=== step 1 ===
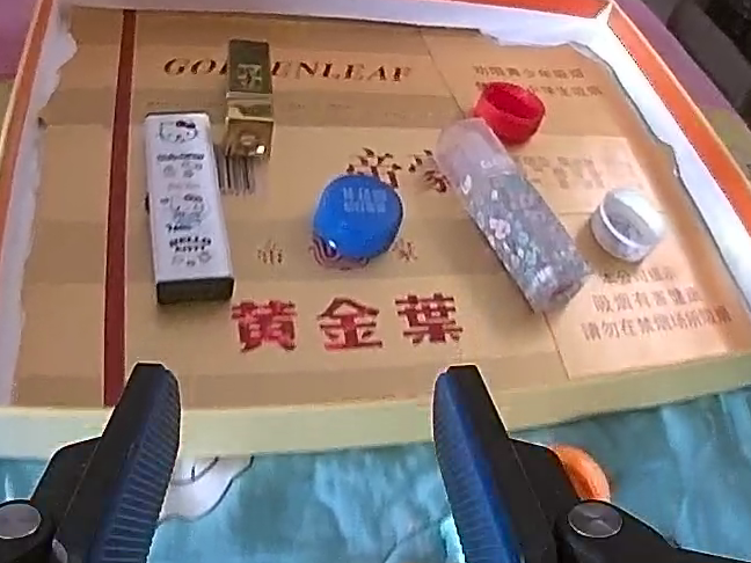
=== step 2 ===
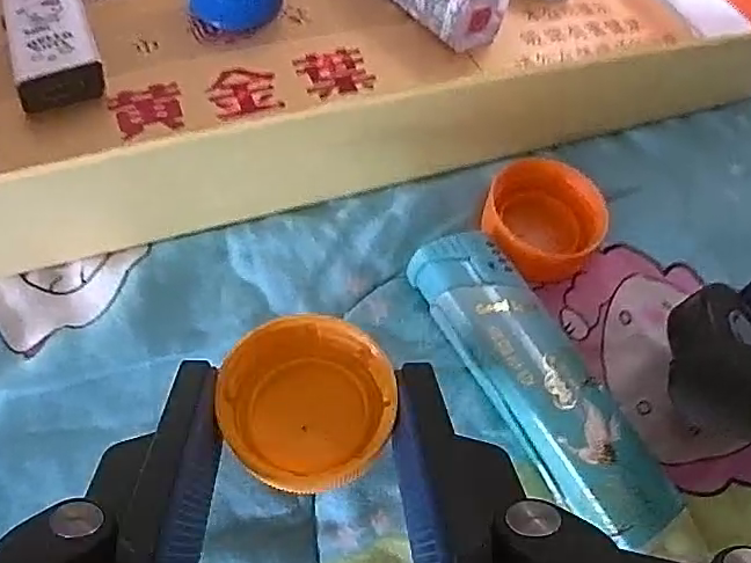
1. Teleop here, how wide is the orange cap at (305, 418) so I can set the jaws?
3.1 centimetres.
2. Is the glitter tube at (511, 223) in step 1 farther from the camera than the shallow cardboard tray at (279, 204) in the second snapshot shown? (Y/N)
Y.
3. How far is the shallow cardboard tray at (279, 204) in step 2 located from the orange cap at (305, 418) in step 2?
6.4 centimetres.
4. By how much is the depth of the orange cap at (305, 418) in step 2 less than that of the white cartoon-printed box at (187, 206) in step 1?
11.8 centimetres.
